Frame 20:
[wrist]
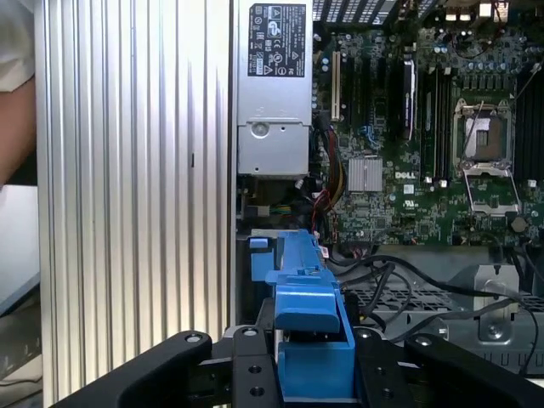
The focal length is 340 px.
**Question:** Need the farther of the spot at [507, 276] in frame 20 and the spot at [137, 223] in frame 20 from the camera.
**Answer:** Out of the spot at [507, 276] in frame 20 and the spot at [137, 223] in frame 20, the one further from the camera is the spot at [137, 223] in frame 20.

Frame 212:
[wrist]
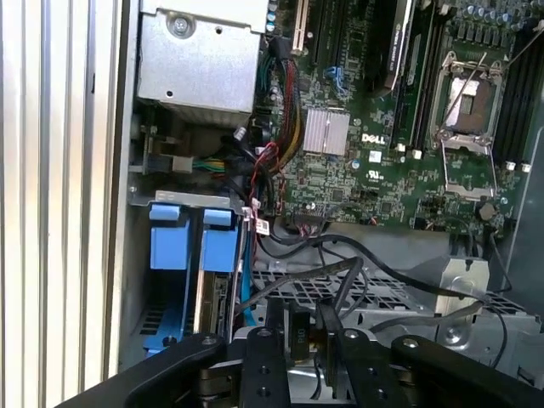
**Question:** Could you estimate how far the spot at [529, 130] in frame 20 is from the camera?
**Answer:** The distance from the camera to the spot at [529, 130] in frame 20 is 17.3 inches.

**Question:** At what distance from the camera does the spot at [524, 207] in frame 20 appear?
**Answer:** The distance between the camera and the spot at [524, 207] in frame 20 comes out to 17.7 inches.

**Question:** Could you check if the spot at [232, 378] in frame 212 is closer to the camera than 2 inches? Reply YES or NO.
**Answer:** NO

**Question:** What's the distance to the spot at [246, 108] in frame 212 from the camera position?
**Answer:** Seen from the camera, the spot at [246, 108] in frame 212 lies at a depth of 7.4 inches.

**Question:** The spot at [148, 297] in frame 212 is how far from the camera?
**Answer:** The spot at [148, 297] in frame 212 appears at a camera distance of 11.6 inches.

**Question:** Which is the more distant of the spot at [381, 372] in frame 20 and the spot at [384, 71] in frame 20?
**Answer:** Between the spot at [381, 372] in frame 20 and the spot at [384, 71] in frame 20, the more distant from the lens is the spot at [384, 71] in frame 20.

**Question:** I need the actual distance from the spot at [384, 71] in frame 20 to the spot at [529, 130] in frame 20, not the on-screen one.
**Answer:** The straight-line distance between the spot at [384, 71] in frame 20 and the spot at [529, 130] in frame 20 is 8.2 inches.

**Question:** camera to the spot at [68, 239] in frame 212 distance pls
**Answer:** The distance from the camera to the spot at [68, 239] in frame 212 is 13.1 inches.

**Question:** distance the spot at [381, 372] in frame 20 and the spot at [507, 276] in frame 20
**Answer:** A string stretched from the spot at [381, 372] in frame 20 to the spot at [507, 276] in frame 20 would measure 14.4 inches.

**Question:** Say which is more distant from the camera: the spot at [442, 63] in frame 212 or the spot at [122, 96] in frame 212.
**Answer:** Comparing the spot at [122, 96] in frame 212 and the spot at [442, 63] in frame 212, the more distant object is the spot at [442, 63] in frame 212.

